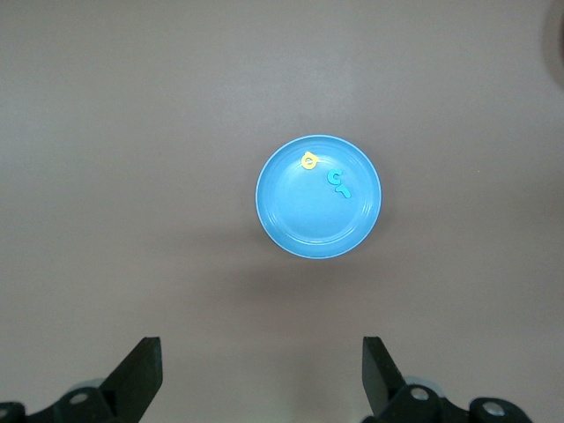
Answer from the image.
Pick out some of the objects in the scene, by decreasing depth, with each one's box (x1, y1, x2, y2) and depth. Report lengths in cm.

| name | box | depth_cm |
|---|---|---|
| blue plate | [256, 135, 382, 259] | 55.7 |
| yellow letter | [301, 152, 319, 170] | 54.6 |

